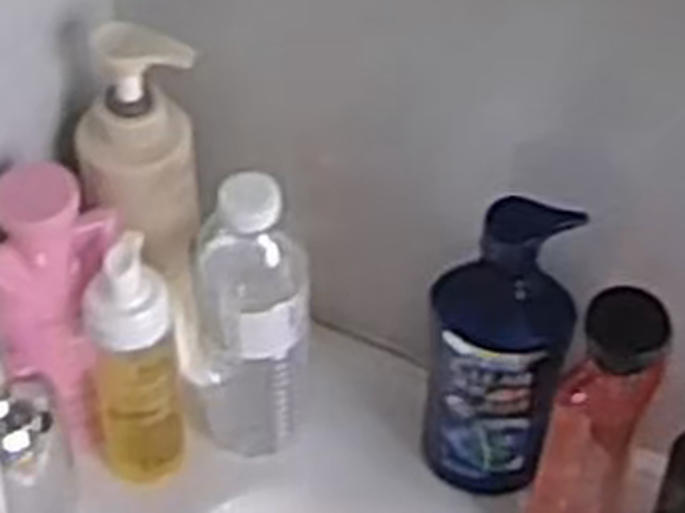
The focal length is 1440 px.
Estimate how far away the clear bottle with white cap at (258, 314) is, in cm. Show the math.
Opposite edges: (250, 172), (250, 456)
Physical span ≈ 16.8 cm
Span in pixels = 456 − 172 = 284 px
Depth = focal length × physical span / span in pixels = 1440 × 16.8 / 284 = 85.2 cm
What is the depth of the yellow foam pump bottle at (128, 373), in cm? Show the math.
Opposite edges: (121, 234), (149, 484)
Physical span ≈ 14.6 cm
Span in pixels = √((149 − 121)² + (484 − 234)²) = 252 px
Depth = focal length × physical span / span in pixels = 1440 × 14.6 / 252 = 83.4 cm
